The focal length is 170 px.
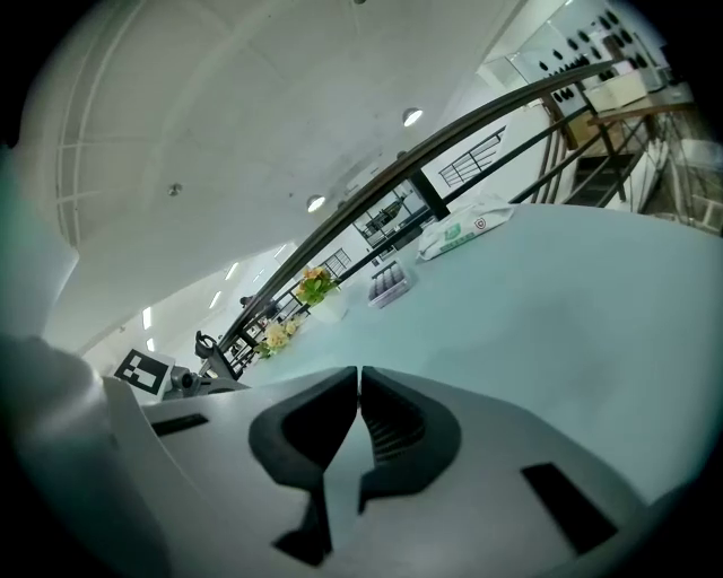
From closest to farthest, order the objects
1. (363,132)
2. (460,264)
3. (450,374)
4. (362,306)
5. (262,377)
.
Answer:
(450,374) < (460,264) < (362,306) < (262,377) < (363,132)

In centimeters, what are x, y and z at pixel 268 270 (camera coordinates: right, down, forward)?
(-301.6, -45.2, 502.4)

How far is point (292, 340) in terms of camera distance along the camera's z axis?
1.887ft

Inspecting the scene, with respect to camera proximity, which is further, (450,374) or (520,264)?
(520,264)

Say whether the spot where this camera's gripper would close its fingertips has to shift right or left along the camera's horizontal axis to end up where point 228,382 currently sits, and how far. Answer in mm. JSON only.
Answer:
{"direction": "left", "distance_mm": 179}

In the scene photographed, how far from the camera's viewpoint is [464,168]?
169.51 inches

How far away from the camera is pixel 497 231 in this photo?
0.232 m

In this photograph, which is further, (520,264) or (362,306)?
(362,306)

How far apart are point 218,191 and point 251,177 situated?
0.720m

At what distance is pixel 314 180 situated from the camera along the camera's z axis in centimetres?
434.2

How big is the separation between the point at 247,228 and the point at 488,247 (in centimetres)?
411.2

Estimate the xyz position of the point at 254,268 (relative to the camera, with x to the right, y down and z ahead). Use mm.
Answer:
(-3466, -527, 4924)

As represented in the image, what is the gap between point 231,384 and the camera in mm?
179

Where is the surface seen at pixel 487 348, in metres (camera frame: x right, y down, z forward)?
(0.102, 0.052, 0.116)

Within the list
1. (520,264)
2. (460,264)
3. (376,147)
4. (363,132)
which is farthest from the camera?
(376,147)

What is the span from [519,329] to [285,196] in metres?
5.048

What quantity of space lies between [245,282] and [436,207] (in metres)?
5.897

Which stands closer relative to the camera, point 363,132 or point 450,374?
point 450,374

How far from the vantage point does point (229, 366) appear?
2.860ft

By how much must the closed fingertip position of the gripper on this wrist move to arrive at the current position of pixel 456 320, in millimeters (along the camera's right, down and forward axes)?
(107, -15, 59)

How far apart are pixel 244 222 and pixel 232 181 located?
0.924 m

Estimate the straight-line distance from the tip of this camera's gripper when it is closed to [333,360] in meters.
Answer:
0.183

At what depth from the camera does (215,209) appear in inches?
97.42

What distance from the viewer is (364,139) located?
412.4 centimetres

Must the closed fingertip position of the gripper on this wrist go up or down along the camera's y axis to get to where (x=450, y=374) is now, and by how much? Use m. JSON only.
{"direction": "down", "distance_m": 0.021}

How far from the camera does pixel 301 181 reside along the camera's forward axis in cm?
397.3

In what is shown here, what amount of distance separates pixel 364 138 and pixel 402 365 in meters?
5.852
